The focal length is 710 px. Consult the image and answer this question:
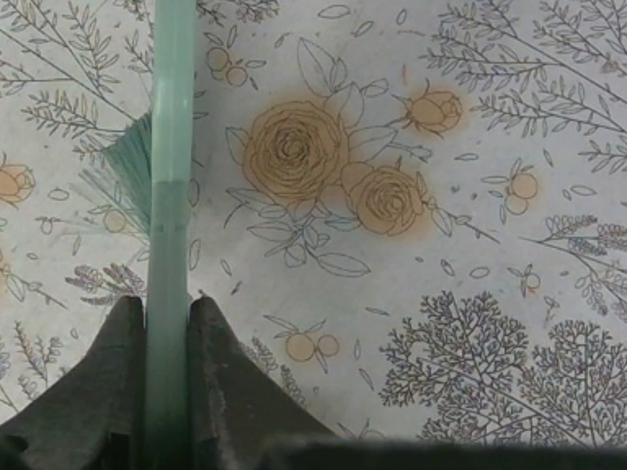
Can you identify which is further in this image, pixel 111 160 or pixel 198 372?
pixel 111 160

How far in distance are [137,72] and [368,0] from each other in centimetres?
9.6

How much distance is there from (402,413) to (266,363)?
0.056 m

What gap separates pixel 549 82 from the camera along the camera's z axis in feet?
0.967

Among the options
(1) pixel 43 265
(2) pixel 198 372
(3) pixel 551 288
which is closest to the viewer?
(2) pixel 198 372

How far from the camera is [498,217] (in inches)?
11.51

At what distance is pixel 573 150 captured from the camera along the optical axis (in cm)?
29.6

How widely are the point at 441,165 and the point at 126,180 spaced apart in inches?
4.89

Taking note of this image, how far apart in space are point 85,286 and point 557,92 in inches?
7.87

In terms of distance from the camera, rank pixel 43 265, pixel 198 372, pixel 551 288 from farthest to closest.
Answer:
pixel 551 288 → pixel 43 265 → pixel 198 372

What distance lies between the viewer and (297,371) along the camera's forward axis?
284 mm

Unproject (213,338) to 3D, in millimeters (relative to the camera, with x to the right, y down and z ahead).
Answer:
(-17, 17, 115)

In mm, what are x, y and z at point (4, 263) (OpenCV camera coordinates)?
(-126, 12, 272)

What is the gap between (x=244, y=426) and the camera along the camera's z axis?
8.1 cm

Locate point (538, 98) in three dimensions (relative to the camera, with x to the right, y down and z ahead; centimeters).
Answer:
(8.4, -5.3, 29.4)

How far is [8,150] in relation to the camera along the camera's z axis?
27.2cm

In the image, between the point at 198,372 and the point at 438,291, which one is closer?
the point at 198,372

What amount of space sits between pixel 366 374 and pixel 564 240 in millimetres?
91

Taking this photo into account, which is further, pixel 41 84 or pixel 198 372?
pixel 41 84

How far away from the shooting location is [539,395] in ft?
0.963

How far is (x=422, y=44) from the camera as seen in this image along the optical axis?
29.0 centimetres

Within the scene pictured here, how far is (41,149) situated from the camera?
274mm

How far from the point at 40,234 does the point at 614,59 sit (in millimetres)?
235
